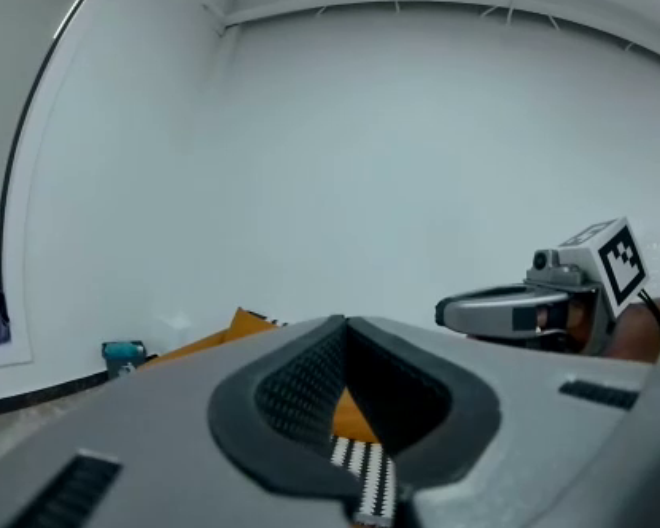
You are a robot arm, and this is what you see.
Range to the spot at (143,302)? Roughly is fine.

Estimated at 1.5 meters.

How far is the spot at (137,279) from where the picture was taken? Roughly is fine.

Around 1.4 meters.

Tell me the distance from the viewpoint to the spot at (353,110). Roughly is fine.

Around 1.2 meters.

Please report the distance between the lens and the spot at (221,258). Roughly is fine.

The spot at (221,258) sits about 1.5 meters away.

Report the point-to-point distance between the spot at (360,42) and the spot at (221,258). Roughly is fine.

About 1.7 meters.

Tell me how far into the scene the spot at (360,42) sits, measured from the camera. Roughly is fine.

1.2 meters, roughly.

